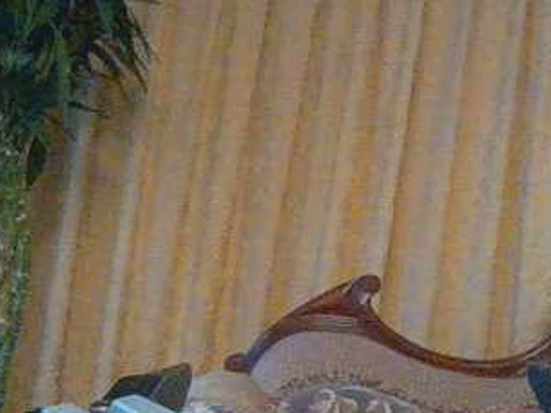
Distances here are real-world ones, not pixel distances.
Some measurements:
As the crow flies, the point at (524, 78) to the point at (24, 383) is 2.0 m.
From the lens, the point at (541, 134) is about 2.3 m away.
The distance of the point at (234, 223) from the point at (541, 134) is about 1.1 m.
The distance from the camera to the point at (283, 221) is 2.4 m.
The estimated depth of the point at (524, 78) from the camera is 2.4 m.
